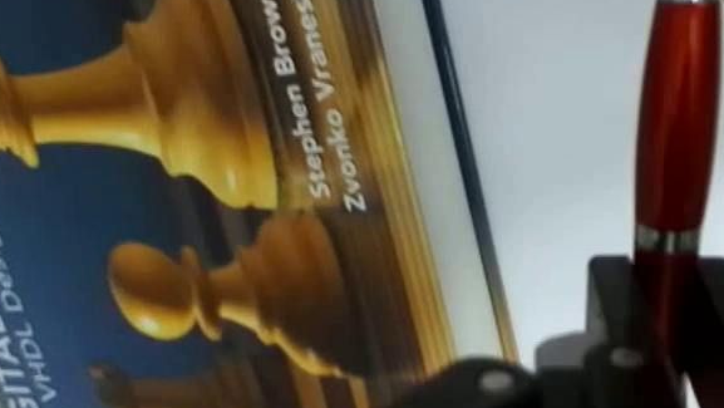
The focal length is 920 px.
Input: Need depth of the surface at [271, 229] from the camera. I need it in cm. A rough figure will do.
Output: 28 cm.
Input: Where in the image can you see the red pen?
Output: [681, 102]
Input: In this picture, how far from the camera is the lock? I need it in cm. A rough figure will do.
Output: The camera can't see the lock from here.
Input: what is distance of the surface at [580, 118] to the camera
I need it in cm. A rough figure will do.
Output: I'd estimate 26 cm.
